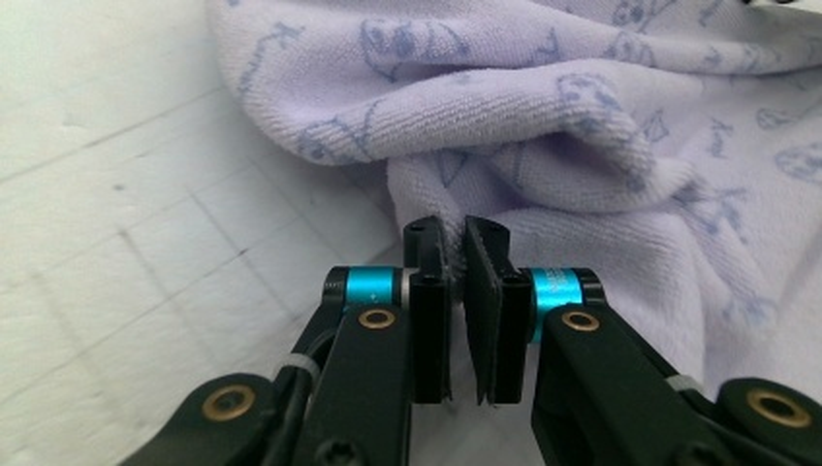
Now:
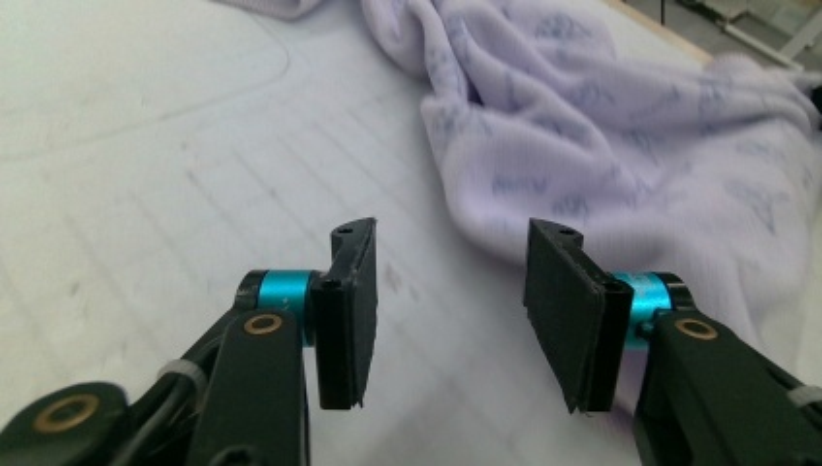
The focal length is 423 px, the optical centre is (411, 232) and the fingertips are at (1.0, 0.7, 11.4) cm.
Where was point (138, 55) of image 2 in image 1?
[65, 53]
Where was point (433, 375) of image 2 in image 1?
out of view
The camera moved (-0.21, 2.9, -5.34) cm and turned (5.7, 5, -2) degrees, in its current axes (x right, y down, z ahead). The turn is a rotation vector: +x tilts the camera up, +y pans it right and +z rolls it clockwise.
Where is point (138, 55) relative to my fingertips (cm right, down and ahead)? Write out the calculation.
Match in image 1: (65, 53)
Lens distortion: small
Corrected for the turn = (65, 53) rotated by (-5.7, -5, 2) degrees = (20, 76)
Shift in x = 20 - 138 = -118 px
Pixels from centre = 20 - 411 = -391 px
Depth = (focal length × move right - pixels from centre × move ahead) / shift = (423 × (-0.21) - (-391) × (-5.34)) / (-118) = (-88.83 - 2087.94) / (-118) = -2176.77 / (-118) = 18.4 cm
Right of the camera ≈ -12.0 cm
Down from the camera ≈ -7.9 cm
Offset = (right, down, depth) - fingertips = (-12.0, -7.9, 18.4) - (1.0, 0.7, 11.4) = (-13.0, -8.6, 7.0) cm
Would closing now pinch that exact spot? no
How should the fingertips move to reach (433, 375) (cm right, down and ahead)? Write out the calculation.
Match in image 1: out of view, so can't triangulate
Depth ≈ 13.4 cm
Right of the camera = (x - centre x) × depth / focal length = (433 - 411) × 13.4 / 423 = 0.7 cm
Down from the camera = (y - centre y) × depth / focal length = (375 - 232) × 13.4 / 423 = 4.5 cm
Offset = (right, down, depth) - fingertips = (0.7, 4.5, 13.4) - (1.0, 0.7, 11.4) = (-0.3, 3.8, 2.0) cm
Would closing now pinch that exact spot? no
